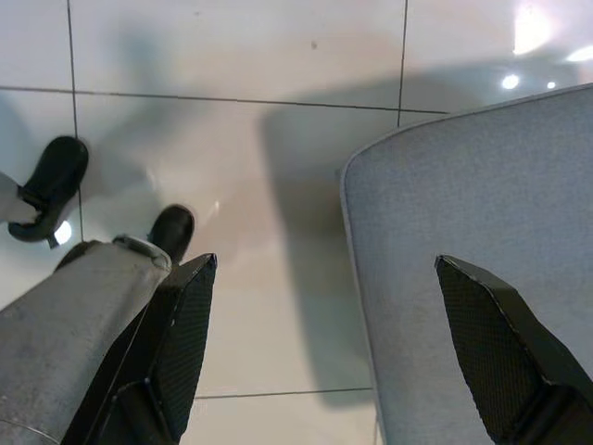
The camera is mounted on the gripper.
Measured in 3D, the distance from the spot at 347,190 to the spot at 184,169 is 14.6 inches.
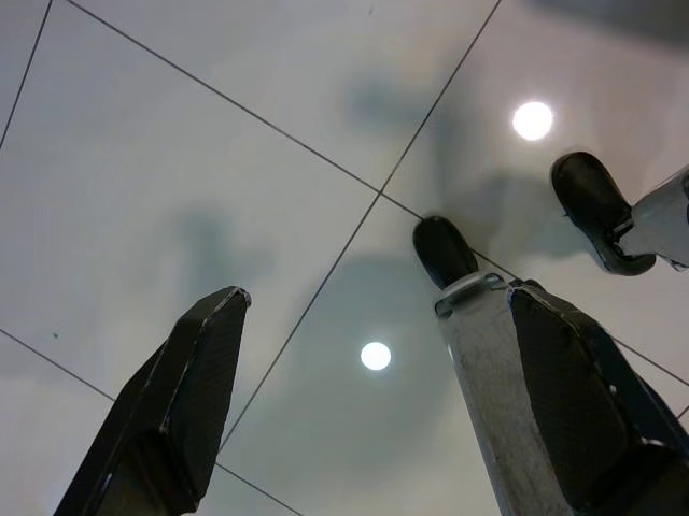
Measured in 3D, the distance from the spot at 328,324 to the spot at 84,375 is 18.1 inches.
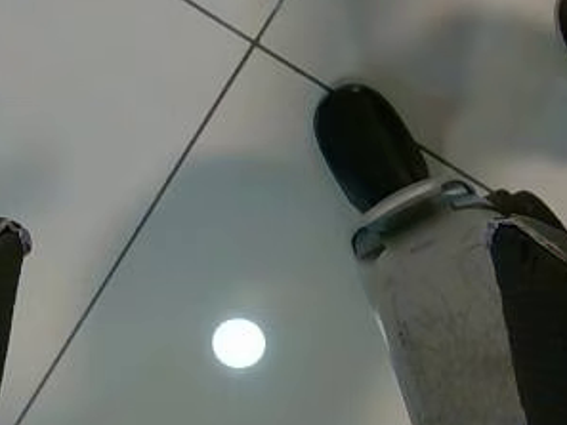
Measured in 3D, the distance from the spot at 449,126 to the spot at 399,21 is 3.6 inches.
